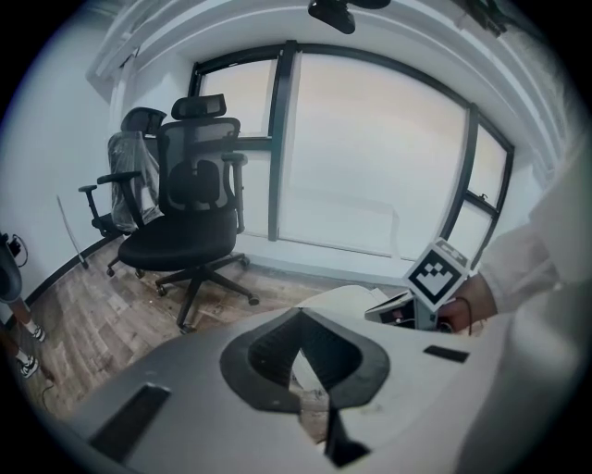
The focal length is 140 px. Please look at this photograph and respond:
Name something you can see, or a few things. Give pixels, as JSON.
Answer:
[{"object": "bin", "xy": [344, 299]}]

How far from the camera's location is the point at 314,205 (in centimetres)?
119.1

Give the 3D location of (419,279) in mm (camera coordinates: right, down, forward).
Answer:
(163, 56, 148)

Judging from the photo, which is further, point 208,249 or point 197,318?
point 197,318

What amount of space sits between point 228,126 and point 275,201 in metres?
0.642

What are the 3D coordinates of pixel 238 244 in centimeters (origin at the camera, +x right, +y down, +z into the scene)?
(-52.6, 6.4, 118.0)

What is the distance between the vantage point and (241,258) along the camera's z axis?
1.046 metres

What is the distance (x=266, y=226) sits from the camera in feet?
4.399

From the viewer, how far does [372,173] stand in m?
0.996

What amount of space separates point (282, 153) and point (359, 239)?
1.014 meters

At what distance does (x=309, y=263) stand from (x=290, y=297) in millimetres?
308

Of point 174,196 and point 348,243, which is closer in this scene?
point 174,196

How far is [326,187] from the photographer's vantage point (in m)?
1.109

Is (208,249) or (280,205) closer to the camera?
(208,249)

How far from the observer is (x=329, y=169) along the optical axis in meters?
1.041

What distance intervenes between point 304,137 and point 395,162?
29.96 inches

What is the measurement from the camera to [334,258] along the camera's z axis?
1.153 metres

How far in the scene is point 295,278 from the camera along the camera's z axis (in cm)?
102.3
